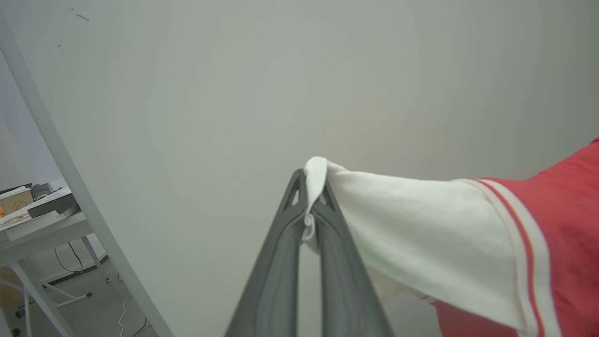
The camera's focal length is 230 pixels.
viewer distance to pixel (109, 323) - 46.4 inches
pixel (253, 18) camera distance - 14.0 inches
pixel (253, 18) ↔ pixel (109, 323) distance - 66.3 inches
